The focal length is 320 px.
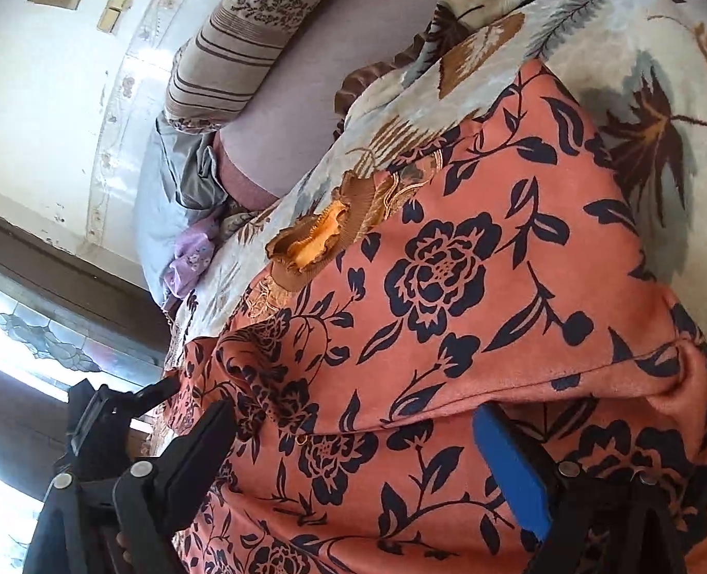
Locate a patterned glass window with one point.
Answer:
[36,329]

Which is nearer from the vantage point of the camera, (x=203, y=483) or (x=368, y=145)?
(x=203, y=483)

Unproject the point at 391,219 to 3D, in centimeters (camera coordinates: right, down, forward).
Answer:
(2.8, -4.9, 22.5)

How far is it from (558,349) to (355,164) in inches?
12.41

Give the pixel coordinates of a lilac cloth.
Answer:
(191, 258)

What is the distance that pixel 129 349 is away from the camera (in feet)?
3.434

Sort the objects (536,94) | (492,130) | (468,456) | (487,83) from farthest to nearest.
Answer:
(487,83)
(492,130)
(536,94)
(468,456)

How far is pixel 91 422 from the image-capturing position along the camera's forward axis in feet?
0.584

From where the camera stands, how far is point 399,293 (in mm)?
187

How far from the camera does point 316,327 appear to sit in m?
0.244

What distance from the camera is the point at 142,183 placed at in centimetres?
79.1

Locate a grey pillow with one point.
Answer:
[164,186]

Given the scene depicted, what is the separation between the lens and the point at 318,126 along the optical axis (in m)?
0.477

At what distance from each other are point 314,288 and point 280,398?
97mm

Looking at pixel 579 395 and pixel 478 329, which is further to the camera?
pixel 478 329

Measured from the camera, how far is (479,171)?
6.74 inches

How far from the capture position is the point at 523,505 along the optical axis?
0.064 m

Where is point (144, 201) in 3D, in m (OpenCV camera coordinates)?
(-0.633, -0.273, 0.796)

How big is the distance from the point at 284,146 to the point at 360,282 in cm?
40.1

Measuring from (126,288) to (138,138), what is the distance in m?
0.681
